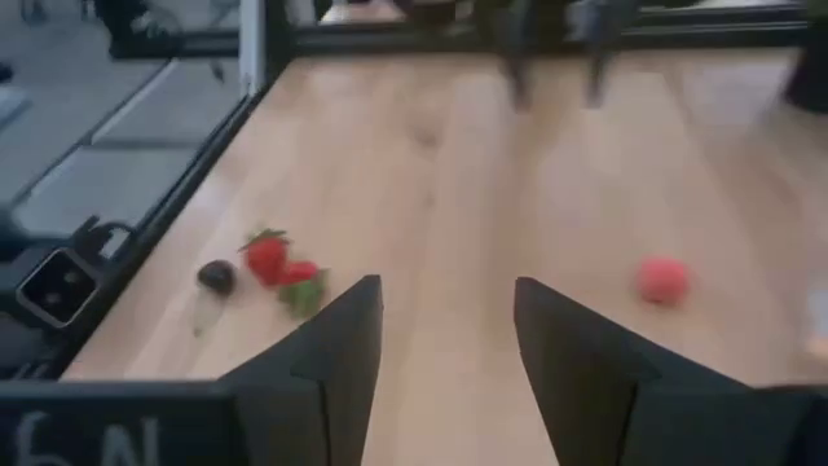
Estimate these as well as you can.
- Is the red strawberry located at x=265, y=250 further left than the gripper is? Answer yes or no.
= Yes
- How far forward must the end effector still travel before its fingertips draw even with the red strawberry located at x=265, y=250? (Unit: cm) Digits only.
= 18.7
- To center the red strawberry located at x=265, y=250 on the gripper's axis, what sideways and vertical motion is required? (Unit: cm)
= left by 11.8 and down by 6.5
